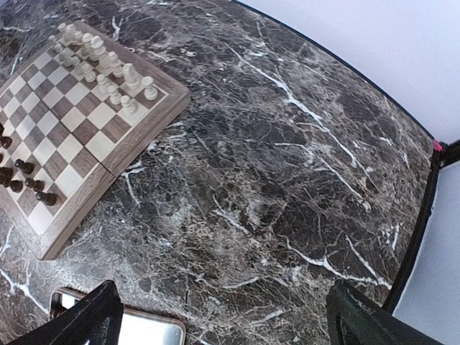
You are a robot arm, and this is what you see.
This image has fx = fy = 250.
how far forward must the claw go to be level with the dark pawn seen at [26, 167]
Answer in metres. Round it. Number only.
0.16
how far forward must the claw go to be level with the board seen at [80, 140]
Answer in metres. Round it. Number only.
0.20
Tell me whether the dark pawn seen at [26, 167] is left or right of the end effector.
left
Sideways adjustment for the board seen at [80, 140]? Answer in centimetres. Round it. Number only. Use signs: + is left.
+18
